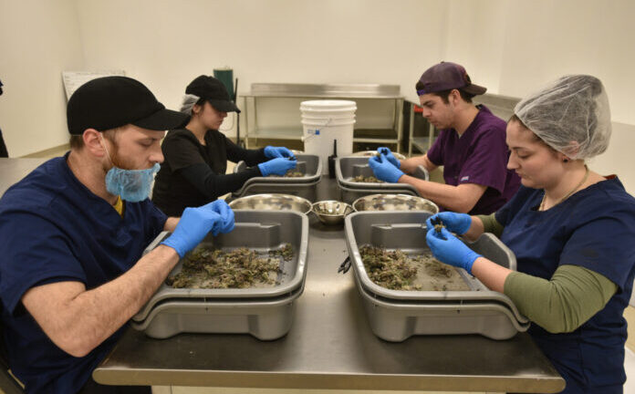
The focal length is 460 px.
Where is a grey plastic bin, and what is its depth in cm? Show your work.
Location: (429, 301)
Edges: (347, 237), (524, 330)
Size in pixels = √((524 - 347)² + (330 - 237)²) = 200 px
Physical size ≈ 42.0 cm
Depth = focal length · physical size / size in pixels = 460 · 42.0 / 200 = 96.6 cm
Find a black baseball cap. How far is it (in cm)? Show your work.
Location: (118, 107)
Edges: (68, 103), (186, 115)
Size in pixels = √((186 - 68)² + (115 - 103)²) = 119 px
Physical size ≈ 27.5 cm
Depth = focal length · physical size / size in pixels = 460 · 27.5 / 119 = 106.3 cm
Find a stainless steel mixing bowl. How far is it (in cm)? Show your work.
Location: (394, 203)
Edges: (353, 202), (438, 207)
Size in pixels = √((438 - 353)² + (207 - 202)²) = 85 px
Physical size ≈ 29.6 cm
Depth = focal length · physical size / size in pixels = 460 · 29.6 / 85 = 160.2 cm
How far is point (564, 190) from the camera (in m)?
1.10
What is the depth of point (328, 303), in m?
1.11
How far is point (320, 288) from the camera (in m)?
1.17
